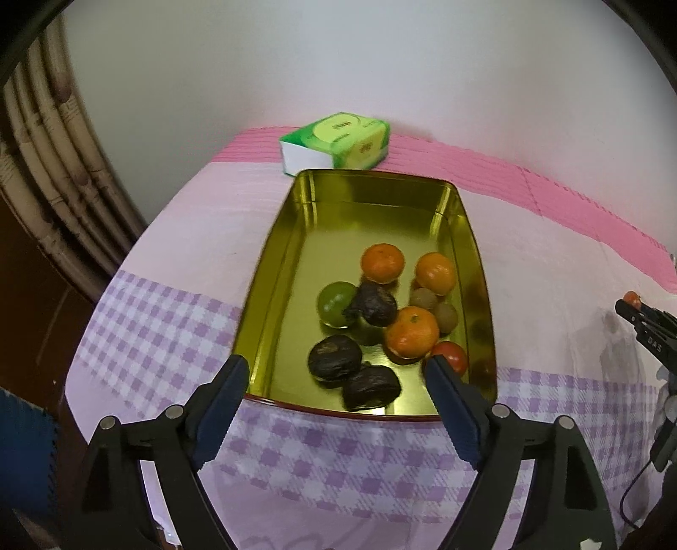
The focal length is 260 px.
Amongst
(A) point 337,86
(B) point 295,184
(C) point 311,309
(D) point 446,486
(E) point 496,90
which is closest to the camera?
(D) point 446,486

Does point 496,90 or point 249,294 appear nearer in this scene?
point 249,294

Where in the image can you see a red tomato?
[451,356]

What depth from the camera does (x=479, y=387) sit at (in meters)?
0.160

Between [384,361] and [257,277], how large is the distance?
11.8cm

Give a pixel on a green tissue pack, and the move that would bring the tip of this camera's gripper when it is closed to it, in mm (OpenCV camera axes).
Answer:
(337, 144), offset (0, -204, 147)

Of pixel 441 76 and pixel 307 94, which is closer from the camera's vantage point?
pixel 441 76

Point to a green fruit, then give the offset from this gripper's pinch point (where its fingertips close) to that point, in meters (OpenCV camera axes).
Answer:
(337, 303), offset (0.000, -0.023, 0.065)

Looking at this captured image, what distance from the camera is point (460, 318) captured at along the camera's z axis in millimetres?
217

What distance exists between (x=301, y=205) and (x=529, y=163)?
1.459 feet

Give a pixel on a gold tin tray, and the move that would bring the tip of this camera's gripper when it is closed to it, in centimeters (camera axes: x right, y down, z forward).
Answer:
[275, 271], offset (-5.5, -4.9, 9.9)

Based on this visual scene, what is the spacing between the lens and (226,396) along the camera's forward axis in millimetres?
82

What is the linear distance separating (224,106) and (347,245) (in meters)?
0.468

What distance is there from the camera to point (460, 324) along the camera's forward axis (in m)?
0.214

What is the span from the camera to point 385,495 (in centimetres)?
14.1

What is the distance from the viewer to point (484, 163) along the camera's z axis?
36.9 centimetres

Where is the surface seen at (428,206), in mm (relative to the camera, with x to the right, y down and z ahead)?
(108, -96, 284)

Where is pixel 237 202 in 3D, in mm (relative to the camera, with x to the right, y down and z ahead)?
(-133, -114, 320)

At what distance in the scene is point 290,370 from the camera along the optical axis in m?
0.198

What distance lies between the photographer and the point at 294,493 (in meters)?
0.144

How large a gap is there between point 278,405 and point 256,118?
0.549m
